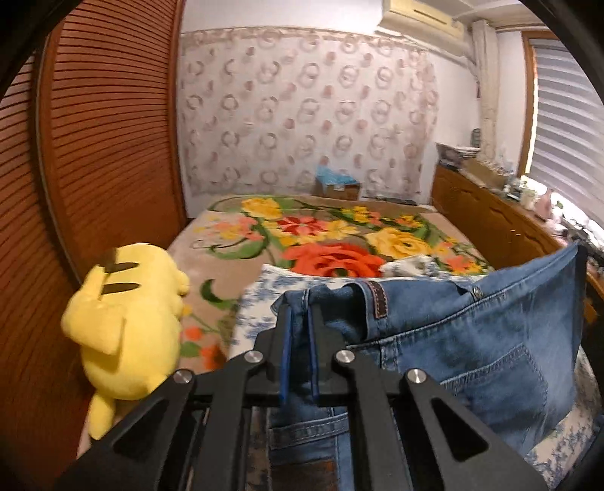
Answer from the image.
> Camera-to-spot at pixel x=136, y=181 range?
0.64 m
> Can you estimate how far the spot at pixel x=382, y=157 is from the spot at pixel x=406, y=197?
0.47 m
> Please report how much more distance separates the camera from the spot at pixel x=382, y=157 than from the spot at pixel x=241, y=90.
0.36 m
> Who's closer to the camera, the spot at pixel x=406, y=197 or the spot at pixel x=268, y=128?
the spot at pixel x=268, y=128
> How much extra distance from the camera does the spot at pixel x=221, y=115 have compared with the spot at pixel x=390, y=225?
0.44 m
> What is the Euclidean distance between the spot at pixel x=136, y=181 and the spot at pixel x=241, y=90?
1.36 m
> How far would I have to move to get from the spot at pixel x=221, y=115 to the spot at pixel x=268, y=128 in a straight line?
0.41 m
